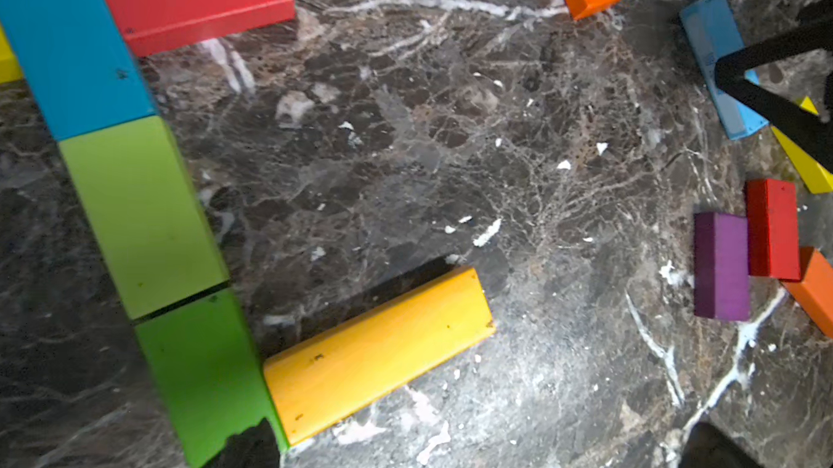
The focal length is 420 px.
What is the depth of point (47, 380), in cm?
13.8
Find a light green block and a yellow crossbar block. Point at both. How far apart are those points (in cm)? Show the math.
Light green block: pixel (126, 165), depth: about 14.1 cm
Yellow crossbar block: pixel (344, 368), depth: about 15.9 cm
Offset in the image plane: about 9.8 cm
Depth offset = 15.9 - 14.1 = 1.8 cm
Straight-line distance = sqrt(offset in the image plane^2 + depth offset^2) = sqrt(9.8^2 + 1.8^2) = 10.0 cm
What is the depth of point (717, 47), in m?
0.262
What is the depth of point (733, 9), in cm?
29.5
